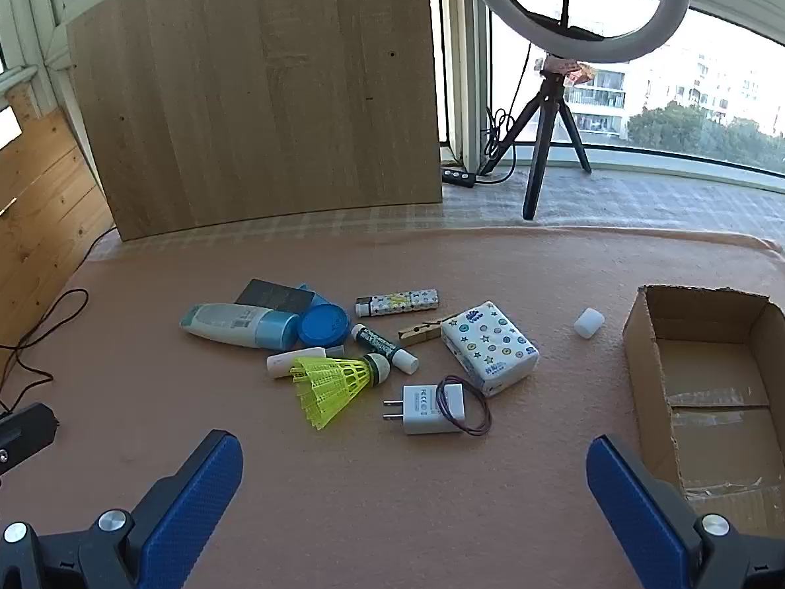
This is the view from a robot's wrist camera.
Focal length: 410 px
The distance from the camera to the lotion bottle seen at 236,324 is 36.6 cm.
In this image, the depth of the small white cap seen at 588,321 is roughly 35.8 cm.
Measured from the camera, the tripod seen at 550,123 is 44.9 cm away.
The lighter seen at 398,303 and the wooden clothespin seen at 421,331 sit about 4.4 cm from each other.
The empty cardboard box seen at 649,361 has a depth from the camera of 27.1 cm.
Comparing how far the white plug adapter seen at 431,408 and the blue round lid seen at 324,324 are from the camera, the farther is the blue round lid.
